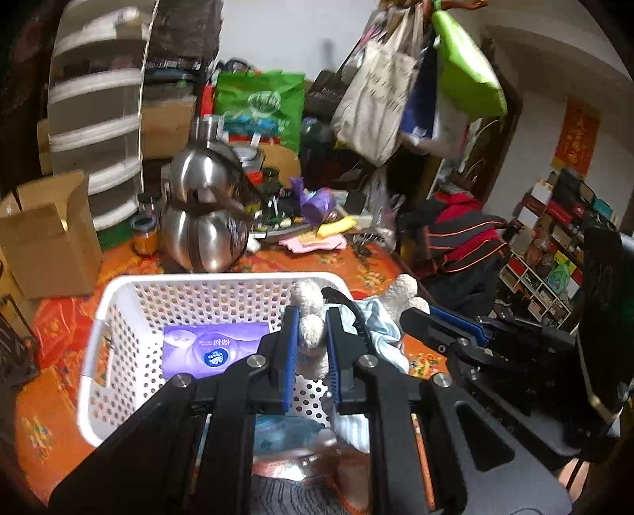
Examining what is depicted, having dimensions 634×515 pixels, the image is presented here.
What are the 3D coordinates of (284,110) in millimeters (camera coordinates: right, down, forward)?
(-108, -566, 867)

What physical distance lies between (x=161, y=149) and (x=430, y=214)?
100.3 centimetres

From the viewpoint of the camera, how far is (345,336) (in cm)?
10.0

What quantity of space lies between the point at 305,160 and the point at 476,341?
1.058 meters

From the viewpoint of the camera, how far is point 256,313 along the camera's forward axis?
0.331 meters

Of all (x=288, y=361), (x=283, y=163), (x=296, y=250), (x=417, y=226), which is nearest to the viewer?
(x=288, y=361)

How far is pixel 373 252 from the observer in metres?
0.622

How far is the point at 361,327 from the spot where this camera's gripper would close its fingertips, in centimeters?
3.9

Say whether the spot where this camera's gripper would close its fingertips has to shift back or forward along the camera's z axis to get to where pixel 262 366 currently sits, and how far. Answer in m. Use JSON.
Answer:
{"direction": "back", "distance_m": 0.052}

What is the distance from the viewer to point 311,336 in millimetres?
123

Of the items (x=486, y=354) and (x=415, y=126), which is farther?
(x=415, y=126)

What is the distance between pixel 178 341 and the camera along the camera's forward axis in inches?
8.30

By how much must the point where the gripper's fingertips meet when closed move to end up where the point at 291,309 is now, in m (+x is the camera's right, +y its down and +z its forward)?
(-0.010, -0.004, -0.007)

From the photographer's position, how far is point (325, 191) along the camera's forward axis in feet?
2.042

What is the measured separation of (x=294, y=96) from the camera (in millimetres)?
867

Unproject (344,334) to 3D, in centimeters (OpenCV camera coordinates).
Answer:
(1.5, 3.7, 10.2)

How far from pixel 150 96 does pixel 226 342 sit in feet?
2.738

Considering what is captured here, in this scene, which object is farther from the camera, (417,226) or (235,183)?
(417,226)

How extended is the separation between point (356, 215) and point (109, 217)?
0.644m

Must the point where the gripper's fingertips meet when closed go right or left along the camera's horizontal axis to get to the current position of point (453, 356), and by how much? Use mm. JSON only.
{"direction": "right", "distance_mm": 76}

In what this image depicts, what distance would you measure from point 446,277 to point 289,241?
1.710ft

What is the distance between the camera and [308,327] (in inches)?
4.87

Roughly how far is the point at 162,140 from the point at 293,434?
35.70 inches

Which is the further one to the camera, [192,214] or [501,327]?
[192,214]

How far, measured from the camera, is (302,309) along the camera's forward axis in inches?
5.15

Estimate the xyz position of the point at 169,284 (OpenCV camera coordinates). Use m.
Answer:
(-0.174, 0.043, 0.262)

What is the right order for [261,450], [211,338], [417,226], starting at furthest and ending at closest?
[417,226] > [211,338] > [261,450]
